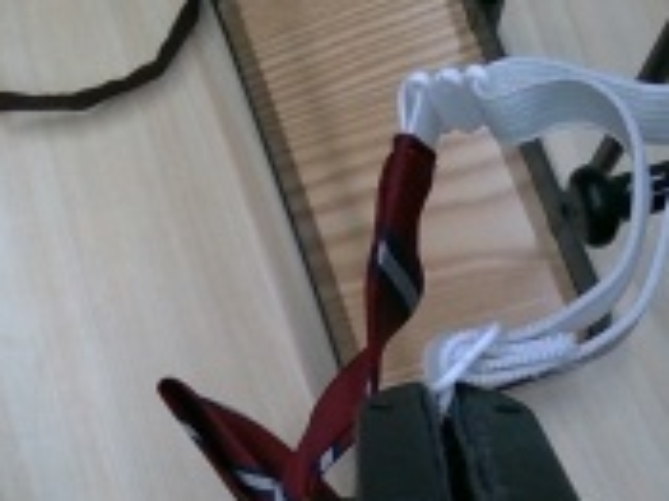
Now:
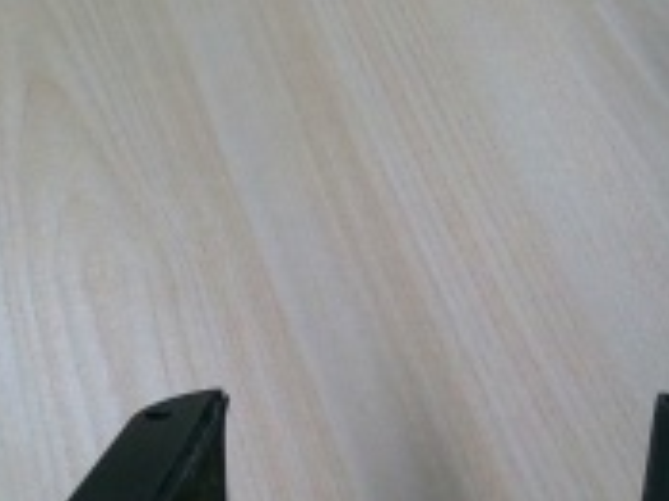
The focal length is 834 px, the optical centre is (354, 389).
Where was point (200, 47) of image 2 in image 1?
[7, 358]
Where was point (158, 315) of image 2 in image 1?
out of view
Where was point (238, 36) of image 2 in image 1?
[32, 353]
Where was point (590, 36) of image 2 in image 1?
[248, 380]
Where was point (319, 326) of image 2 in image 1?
out of view
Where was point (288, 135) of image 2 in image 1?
[60, 429]
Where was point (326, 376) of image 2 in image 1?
out of view
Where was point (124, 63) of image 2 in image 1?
out of view
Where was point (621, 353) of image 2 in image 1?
out of view
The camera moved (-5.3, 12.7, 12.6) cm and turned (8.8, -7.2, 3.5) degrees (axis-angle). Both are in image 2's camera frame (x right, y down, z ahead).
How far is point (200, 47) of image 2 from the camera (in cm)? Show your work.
In image 1: (7, 358)
Lens distortion: small
Without the rotation = (7, 358) rotated by (-8.8, 7.2, -3.5) degrees = (125, 503)
Parallax in y = 503 - 47 = 456 px
Pixels from centre = 503 - 389 = 114 px
Depth = (focal length × move down - pixels from centre × move ahead) / parallax = (834 × 12.7 - 114 × 12.6) / 456 = (10591.8 - 1436.4) / 456 = 9155.4 / 456 = 20.1 cm
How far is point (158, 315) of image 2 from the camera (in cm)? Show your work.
In image 1: out of view, so can't triangulate
Estimated depth ≈ 18.0 cm
